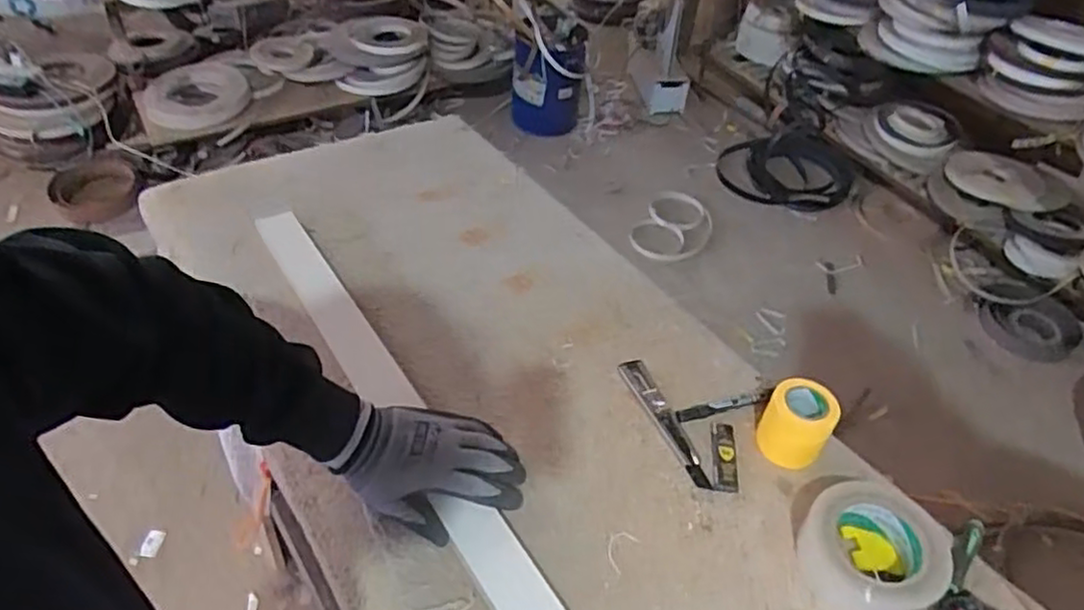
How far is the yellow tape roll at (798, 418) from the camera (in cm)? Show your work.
Opposite edges: (819, 383), (775, 465)
True size ≈ 9.7 cm
Apparent size = sqrt((819 - 775)^2 + (465 - 383)^2) = 93 px
Focal length ≈ 700 px
Distance from the camera = focal length * true size / apparent size = 700 * 9.7 / 93 = 73.0 cm
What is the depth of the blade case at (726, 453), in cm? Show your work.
Opposite edges: (722, 423), (726, 492)
True size ≈ 7.3 cm
Apparent size = sqrt((726 - 722)^2 + (492 - 423)^2) = 69 px
Distance from the camera = focal length * true size / apparent size = 700 * 7.3 / 69 = 74.1 cm
